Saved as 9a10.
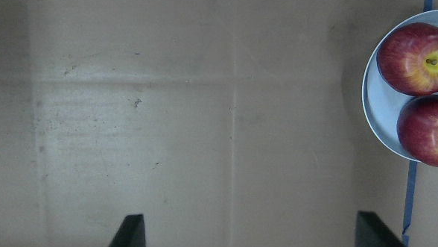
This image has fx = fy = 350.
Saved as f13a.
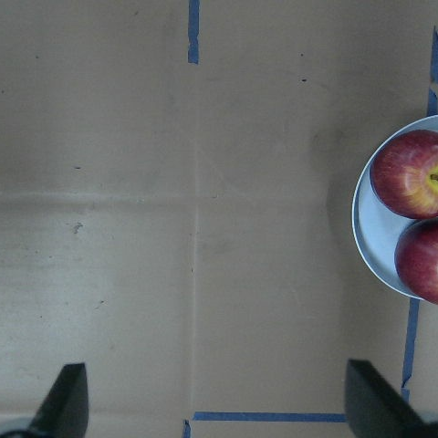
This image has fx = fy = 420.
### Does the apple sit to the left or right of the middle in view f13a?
right

